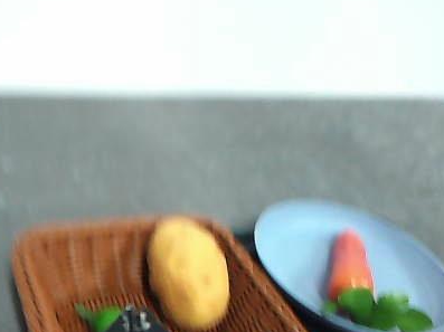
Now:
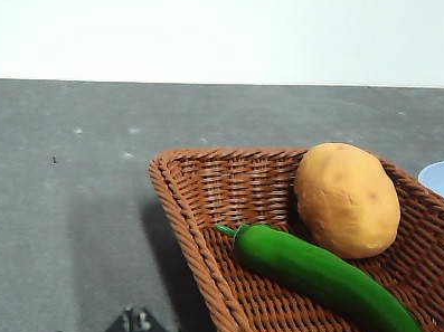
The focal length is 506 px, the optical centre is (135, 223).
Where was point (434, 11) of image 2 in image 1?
[292, 32]
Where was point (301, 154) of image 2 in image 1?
[152, 231]
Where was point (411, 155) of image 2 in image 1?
[258, 187]
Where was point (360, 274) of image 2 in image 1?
out of view
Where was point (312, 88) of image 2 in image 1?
[183, 102]
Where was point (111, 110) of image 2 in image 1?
out of view
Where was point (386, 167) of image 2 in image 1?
[224, 239]
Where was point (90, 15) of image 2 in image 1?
out of view
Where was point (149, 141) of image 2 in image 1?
[22, 179]
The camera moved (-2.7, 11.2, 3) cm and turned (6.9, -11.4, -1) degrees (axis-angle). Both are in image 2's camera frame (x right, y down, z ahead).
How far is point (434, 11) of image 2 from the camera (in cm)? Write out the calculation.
In image 1: (292, 32)
Lens distortion: small
Corrected for the turn = (292, 32) rotated by (-6.9, 11.4, 1) degrees = (406, 90)
Shift in y = 90 − 11 = 79 px
Pixels from centre = 90 − 223 = -133 px
Depth = (focal length × move down − pixels from centre × move ahead) / shift = (506 × 11.2 − (-133) × 3) / 79 = (5667.2 − (-399)) / 79 = 6066.2 / 79 = 76.8 cm
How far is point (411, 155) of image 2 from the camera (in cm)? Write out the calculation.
In image 1: (258, 187)
Lens distortion: small
Corrected for the turn = (258, 187) rotated by (-6.9, 11.4, 1) degrees = (372, 251)
Shift in y = 251 − 155 = 96 px
Pixels from centre = 251 − 223 = 28 px
Depth = (focal length × move down − pixels from centre × move ahead) / shift = (506 × 11.2 − 28 × 3) / 96 = (5667.2 − 84) / 96 = 5583.2 / 96 = 58.2 cm
